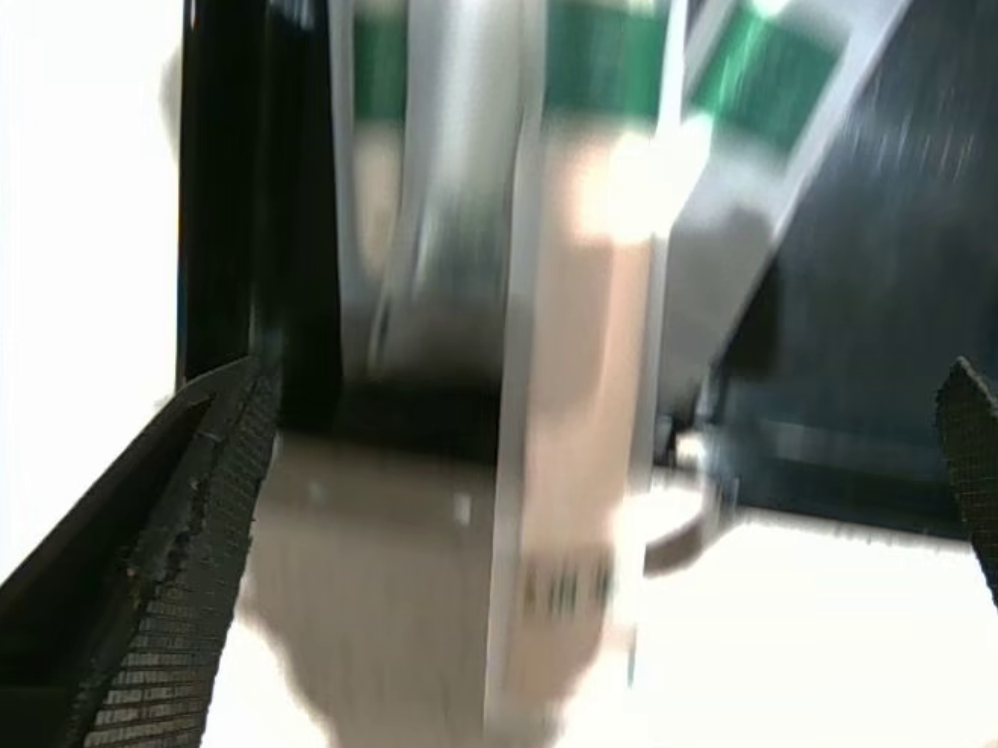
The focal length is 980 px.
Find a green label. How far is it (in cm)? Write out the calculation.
Location: (764, 79)
Endpoints: (714, 53), (817, 102)
Size in the image = √((817 - 714)² + (102 - 53)²) = 114 px
Real size ≈ 2.5 cm
Distance from the camera = focal length × real size / size in the image = 980 × 2.5 / 114 = 21.5 cm
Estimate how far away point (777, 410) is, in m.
0.252
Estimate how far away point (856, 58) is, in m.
0.211
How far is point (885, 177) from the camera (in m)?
0.227
